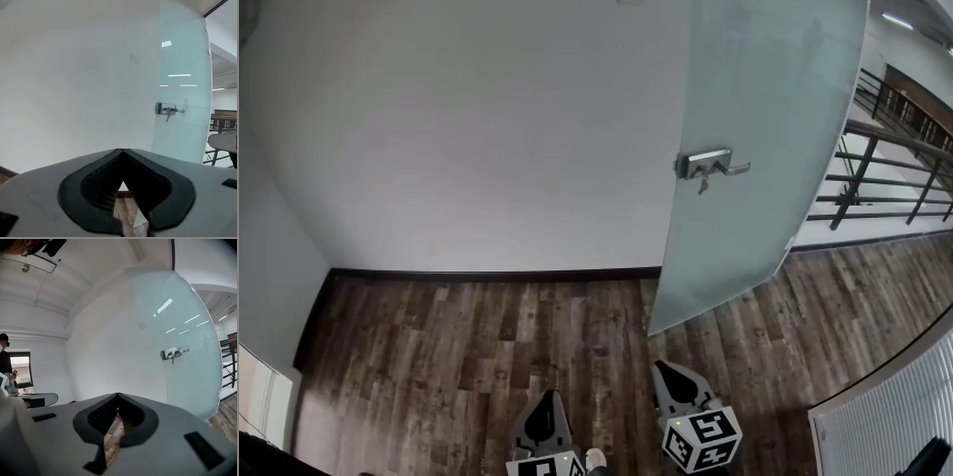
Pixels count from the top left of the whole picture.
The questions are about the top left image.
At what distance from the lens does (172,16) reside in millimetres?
895

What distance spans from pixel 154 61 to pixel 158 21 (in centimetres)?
52.9

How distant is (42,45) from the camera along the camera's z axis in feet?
2.704

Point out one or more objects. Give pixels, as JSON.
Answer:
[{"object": "handle", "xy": [169, 109]}]

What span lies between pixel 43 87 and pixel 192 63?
1596 mm

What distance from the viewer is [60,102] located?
3.107ft

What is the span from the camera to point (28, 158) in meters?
0.988

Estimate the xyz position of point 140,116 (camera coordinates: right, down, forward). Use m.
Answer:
(0.205, -0.018, 1.066)

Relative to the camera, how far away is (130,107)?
1.040 meters

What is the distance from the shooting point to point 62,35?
83.5 centimetres

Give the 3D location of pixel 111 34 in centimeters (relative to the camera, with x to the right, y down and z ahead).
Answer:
(-7.0, -81.1, 89.6)

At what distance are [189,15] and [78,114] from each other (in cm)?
179.7

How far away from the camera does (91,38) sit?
881 mm

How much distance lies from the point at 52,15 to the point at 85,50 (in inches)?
23.13

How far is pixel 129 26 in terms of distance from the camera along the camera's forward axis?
2.955 feet
